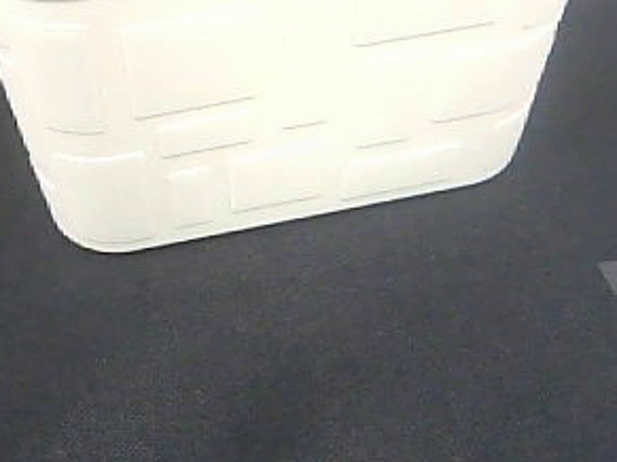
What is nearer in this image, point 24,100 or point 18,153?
point 24,100

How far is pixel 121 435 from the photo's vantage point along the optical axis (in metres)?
0.41

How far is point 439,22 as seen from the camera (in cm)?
40.8

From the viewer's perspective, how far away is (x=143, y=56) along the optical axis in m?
0.38

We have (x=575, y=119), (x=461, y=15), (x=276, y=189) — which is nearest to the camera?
(x=461, y=15)

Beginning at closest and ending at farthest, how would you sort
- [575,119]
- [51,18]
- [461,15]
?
1. [51,18]
2. [461,15]
3. [575,119]

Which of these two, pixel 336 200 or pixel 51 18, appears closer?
pixel 51 18

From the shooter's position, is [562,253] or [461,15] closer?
[461,15]

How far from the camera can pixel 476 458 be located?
0.41 m

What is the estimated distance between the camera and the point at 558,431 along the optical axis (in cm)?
41.9

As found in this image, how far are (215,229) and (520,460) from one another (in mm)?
165

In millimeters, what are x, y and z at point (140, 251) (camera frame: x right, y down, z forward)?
(-75, 9, 473)

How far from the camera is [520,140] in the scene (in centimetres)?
52.7

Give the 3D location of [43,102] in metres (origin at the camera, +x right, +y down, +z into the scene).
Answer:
(-0.099, -0.048, 0.393)

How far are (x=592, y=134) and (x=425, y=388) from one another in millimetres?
175

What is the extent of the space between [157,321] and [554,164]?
206 millimetres

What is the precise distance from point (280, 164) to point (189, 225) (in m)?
0.05

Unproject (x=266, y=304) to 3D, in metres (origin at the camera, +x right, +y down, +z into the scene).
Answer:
(-0.018, 0.032, 0.456)

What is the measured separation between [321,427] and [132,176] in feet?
0.42

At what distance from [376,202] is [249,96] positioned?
0.11 m

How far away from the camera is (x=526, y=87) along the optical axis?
45.8 cm

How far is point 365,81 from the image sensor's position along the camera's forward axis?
423mm

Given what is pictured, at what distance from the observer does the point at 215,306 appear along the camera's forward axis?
45.4 cm
